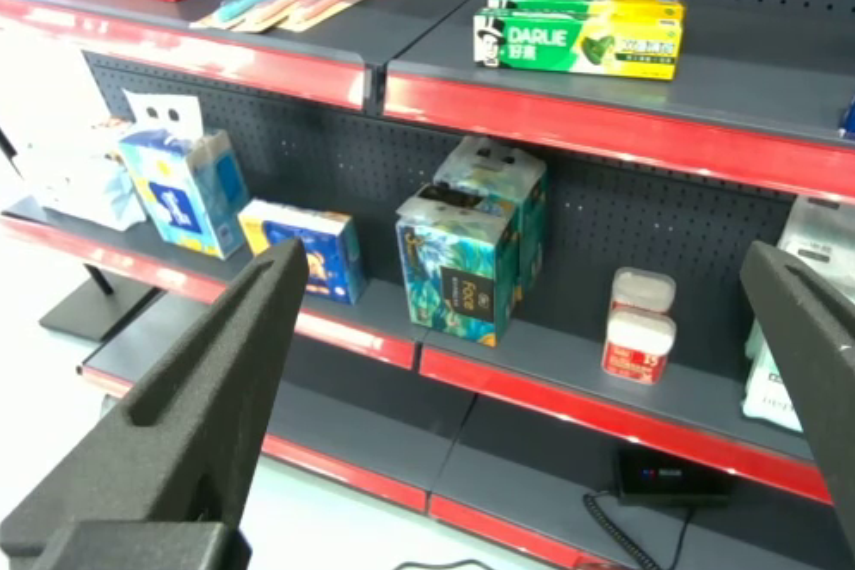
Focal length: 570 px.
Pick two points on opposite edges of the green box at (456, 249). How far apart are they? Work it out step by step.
Physical size: about 19.5 cm
Endpoints: (456, 190), (456, 334)
Apparent size = 334 - 190 = 144 px
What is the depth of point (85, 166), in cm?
85.4
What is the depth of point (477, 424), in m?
1.06
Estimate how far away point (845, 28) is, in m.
0.60
